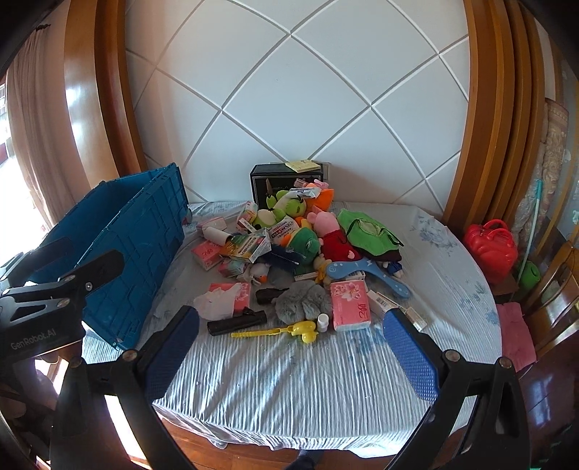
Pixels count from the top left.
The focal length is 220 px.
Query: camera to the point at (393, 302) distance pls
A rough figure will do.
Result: Depth: 53 cm.
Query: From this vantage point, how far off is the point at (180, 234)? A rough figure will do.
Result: Close to 71 cm.
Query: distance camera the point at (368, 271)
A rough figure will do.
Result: I'd say 60 cm.
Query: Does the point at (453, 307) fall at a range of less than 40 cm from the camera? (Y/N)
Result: N
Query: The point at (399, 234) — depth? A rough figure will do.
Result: Roughly 78 cm.
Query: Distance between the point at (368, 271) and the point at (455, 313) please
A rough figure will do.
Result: 31 cm
